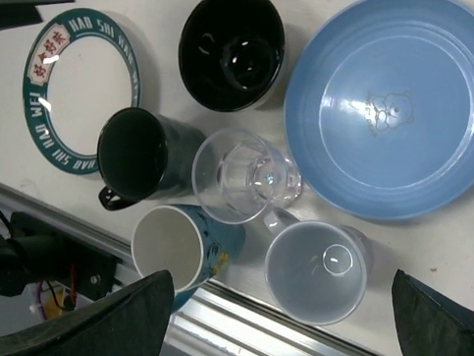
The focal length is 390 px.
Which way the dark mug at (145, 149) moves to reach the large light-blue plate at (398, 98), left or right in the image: right.
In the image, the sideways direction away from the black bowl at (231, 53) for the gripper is right.
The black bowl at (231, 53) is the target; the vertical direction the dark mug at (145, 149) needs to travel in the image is up.
